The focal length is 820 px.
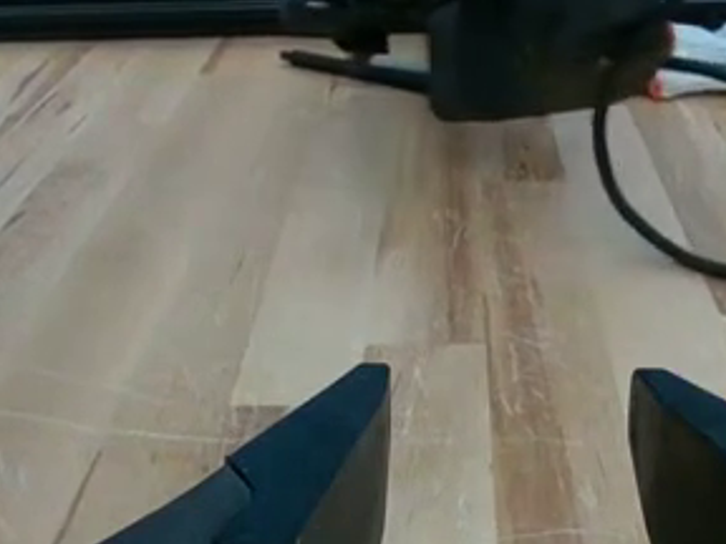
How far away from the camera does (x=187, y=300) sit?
332mm

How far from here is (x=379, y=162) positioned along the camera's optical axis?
42.0 cm

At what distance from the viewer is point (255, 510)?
68mm

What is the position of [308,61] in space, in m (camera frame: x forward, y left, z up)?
(0.533, 0.034, 0.136)

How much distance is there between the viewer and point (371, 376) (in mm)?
102

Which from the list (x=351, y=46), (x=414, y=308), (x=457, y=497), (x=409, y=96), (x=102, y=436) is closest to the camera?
(x=457, y=497)

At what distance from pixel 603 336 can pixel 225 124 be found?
264 mm

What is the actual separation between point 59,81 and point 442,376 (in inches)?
14.73

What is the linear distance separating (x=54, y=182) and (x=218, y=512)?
390 millimetres

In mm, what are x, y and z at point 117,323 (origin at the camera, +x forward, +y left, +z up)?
(323, 93, -20)

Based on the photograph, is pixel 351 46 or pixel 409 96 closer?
pixel 351 46

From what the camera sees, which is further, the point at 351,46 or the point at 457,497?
the point at 351,46

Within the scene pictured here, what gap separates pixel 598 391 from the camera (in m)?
0.271

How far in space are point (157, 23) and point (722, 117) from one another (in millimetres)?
395

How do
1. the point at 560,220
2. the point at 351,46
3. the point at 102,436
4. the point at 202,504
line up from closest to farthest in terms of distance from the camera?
the point at 202,504 < the point at 102,436 < the point at 560,220 < the point at 351,46

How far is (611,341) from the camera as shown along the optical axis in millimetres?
292

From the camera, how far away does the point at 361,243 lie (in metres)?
0.359

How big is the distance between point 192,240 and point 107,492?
0.142 m

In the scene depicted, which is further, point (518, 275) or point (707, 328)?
point (518, 275)

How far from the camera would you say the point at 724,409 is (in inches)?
3.41

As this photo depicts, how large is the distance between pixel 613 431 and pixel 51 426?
0.603 feet

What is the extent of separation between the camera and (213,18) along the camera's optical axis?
23.44 inches

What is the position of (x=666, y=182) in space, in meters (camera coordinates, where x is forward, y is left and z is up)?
(0.386, -0.148, 0.044)
